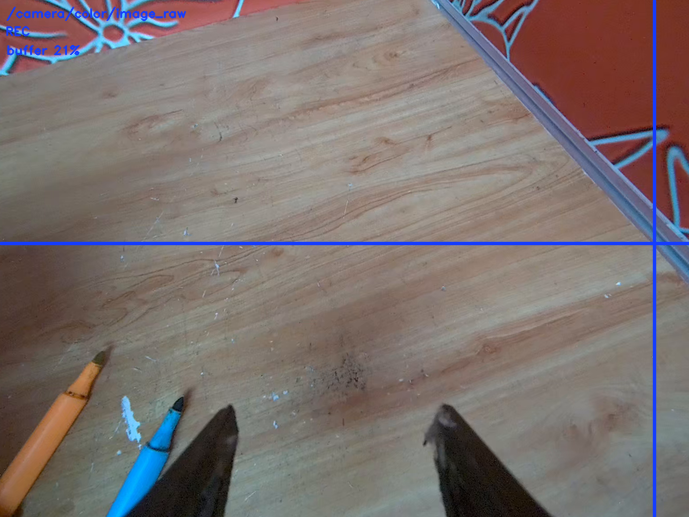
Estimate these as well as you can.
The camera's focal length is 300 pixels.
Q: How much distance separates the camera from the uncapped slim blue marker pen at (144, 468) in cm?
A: 16.4
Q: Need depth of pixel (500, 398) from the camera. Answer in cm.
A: 18.5
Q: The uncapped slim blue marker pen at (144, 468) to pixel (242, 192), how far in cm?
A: 18.8
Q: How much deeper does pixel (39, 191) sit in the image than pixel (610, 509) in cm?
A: 10.4
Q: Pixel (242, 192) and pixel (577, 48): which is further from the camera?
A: pixel (577, 48)
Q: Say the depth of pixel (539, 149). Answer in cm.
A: 26.8
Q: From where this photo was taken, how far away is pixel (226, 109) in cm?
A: 30.5
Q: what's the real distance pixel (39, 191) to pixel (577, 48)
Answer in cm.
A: 54.4
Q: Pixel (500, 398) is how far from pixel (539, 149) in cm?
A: 20.4
